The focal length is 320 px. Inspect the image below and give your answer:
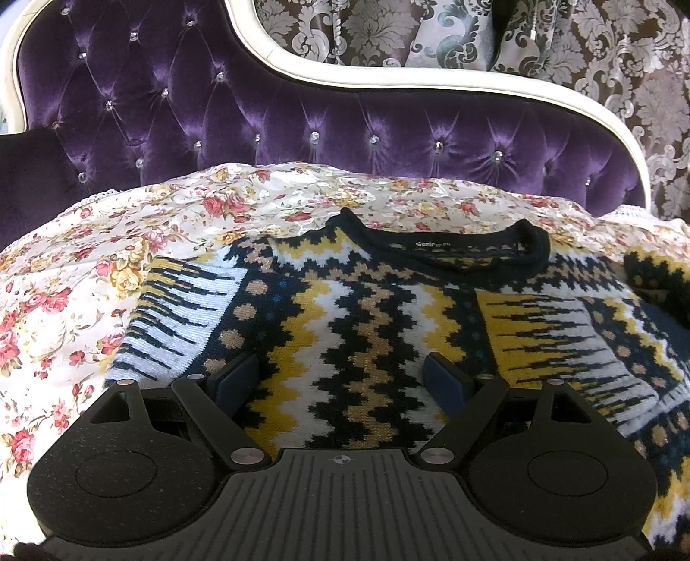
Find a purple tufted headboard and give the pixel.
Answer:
(301, 116)

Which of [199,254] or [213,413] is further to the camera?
[199,254]

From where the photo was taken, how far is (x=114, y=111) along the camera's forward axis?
1.156 feet

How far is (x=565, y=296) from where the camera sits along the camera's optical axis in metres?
0.18

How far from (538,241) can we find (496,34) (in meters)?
0.37

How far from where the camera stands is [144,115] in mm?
379

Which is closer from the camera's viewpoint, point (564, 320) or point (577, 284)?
point (564, 320)

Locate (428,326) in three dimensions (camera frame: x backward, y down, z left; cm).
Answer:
(-15.7, 1.9, -4.4)

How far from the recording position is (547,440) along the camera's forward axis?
5.7cm

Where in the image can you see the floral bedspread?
(129, 241)

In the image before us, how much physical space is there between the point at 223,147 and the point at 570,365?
1.614 feet

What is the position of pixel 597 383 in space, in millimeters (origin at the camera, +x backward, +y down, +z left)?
(-117, 47, -127)

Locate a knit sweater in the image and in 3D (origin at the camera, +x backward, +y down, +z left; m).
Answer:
(367, 327), at (-0.154, 0.019, -0.013)

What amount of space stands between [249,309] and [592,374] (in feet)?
0.59

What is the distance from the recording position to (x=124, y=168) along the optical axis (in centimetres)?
40.0

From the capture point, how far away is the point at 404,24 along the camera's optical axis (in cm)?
35.8

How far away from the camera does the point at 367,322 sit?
6.16 inches

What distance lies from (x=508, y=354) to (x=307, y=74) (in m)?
0.47

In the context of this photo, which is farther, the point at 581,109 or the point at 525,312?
the point at 581,109

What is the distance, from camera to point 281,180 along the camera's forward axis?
350 millimetres
